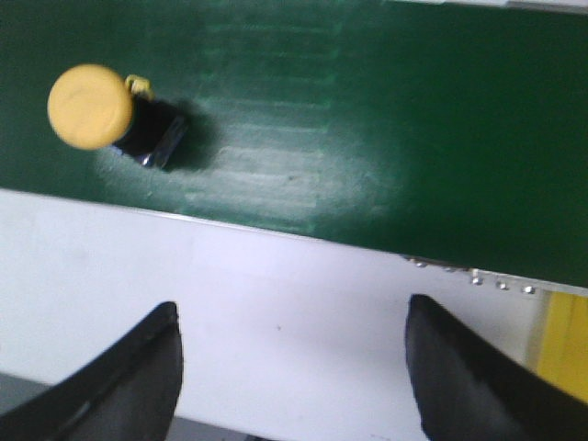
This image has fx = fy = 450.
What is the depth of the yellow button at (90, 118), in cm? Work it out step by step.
Physical span ≈ 3.7 cm
Endpoints: (90, 64), (90, 149)
Span in pixels = 149 - 64 = 85 px
Depth = focal length · physical span / span in pixels = 450 · 3.7 / 85 = 19.6 cm
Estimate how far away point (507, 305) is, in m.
0.314
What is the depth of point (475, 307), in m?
0.317
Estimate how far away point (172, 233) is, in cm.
34.1
